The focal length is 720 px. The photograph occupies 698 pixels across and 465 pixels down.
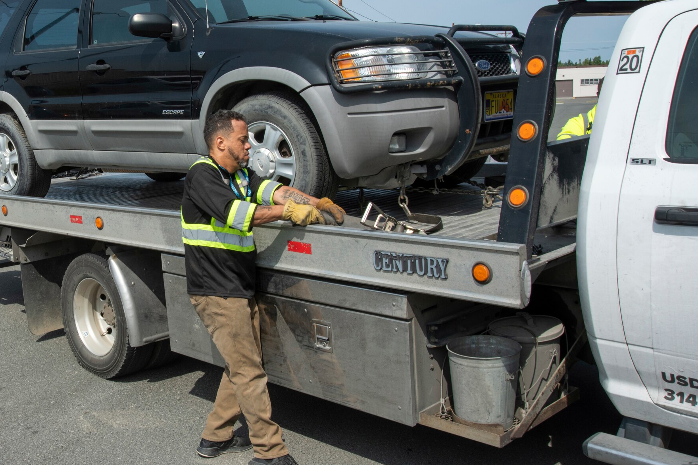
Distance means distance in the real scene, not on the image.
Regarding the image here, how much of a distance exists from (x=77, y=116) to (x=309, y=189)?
7.53 ft

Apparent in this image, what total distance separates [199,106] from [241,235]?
4.16 ft

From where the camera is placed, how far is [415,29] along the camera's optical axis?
4100 millimetres

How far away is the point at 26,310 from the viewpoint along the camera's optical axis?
18.3ft

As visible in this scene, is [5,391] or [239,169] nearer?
[239,169]

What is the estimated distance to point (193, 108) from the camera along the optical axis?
4.50 metres

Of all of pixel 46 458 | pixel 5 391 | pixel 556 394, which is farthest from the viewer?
pixel 5 391

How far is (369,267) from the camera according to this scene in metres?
3.16

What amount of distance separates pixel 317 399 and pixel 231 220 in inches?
66.8

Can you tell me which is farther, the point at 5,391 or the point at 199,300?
the point at 5,391

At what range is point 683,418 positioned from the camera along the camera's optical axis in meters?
2.69

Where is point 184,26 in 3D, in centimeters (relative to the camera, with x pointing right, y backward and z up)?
(-104, -455, 130)

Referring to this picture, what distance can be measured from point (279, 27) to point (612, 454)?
282cm

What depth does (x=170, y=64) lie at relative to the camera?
460 cm

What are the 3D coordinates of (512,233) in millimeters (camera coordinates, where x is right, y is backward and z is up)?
(657, -2917, -2)

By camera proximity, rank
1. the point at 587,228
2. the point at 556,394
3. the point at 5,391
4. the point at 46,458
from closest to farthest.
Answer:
the point at 587,228 → the point at 556,394 → the point at 46,458 → the point at 5,391

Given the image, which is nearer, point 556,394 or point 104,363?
point 556,394

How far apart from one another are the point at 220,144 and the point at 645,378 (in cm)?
220

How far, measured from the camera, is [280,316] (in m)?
3.65

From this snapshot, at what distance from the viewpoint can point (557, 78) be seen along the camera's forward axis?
2.94 m

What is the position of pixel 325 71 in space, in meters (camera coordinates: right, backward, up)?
(-0.12, -3.79, 0.85)

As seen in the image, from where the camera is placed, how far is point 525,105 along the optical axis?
2.92m

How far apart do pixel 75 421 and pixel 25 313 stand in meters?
2.94
